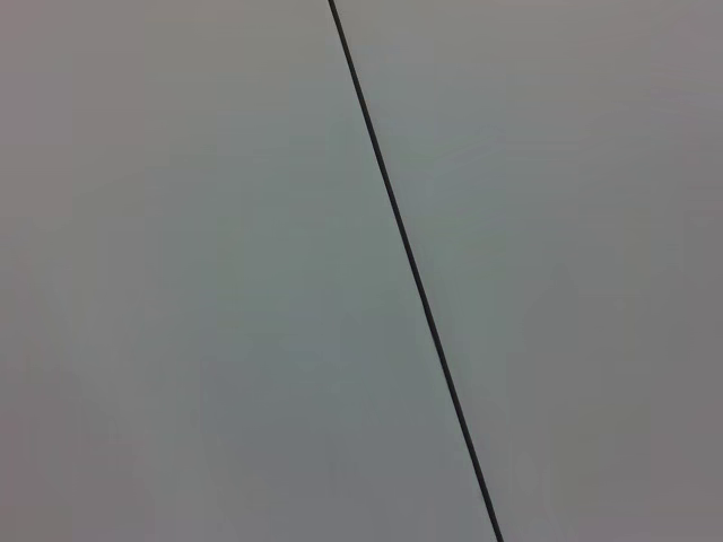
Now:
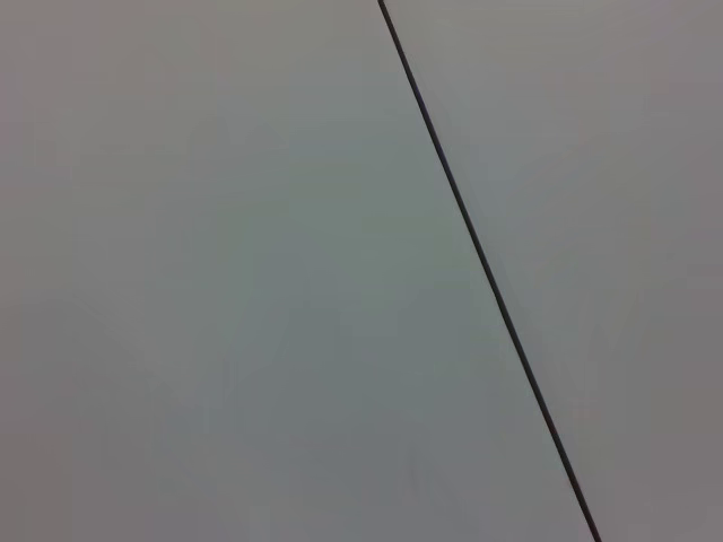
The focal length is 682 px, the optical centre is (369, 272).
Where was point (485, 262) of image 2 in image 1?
[414, 268]
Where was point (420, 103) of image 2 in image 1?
[364, 110]
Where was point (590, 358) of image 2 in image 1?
[505, 366]
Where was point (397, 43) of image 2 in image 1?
[345, 49]
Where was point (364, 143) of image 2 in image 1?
[307, 145]
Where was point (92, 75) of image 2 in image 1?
[38, 53]
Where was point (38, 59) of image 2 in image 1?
out of view
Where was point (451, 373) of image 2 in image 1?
[374, 372]
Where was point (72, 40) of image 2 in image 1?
[21, 16]
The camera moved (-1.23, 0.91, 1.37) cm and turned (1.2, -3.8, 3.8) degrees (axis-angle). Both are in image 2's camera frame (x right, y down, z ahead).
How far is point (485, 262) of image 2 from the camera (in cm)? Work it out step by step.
Same point in image 1: (414, 268)
Lens distortion: small
Corrected for the turn = (414, 268) rotated by (-1.2, 3.8, -3.8) degrees = (460, 278)
Parallax in x = 460 - 485 = -25 px
Pixels from centre = 460 - 369 = 91 px
Depth = (focal length · move right - pixels from centre · move ahead) / parallax = (682 · (-1.23) - 91 · 1.37) / (-25) = (-838.86 - 124.67) / (-25) = -963.53 / (-25) = 38.5 cm
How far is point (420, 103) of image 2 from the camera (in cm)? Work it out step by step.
Same point in image 1: (364, 110)
Lens distortion: small
Corrected for the turn = (364, 110) rotated by (-1.2, 3.8, -3.8) degrees = (399, 124)
Parallax in x = 399 - 420 = -21 px
Pixels from centre = 399 - 369 = 30 px
Depth = (focal length · move right - pixels from centre · move ahead) / parallax = (682 · (-1.23) - 30 · 1.37) / (-21) = (-838.86 - 41.1) / (-21) = -879.96 / (-21) = 41.9 cm
